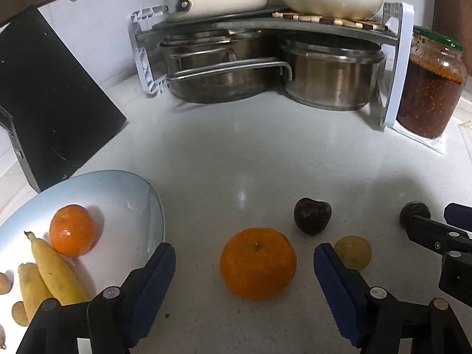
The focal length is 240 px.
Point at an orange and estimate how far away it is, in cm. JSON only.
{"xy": [258, 257], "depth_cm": 12.8}
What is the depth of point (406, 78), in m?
0.229
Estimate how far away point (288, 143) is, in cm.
26.2
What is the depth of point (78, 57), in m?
0.282
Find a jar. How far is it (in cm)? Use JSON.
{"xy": [433, 84], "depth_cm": 19.8}
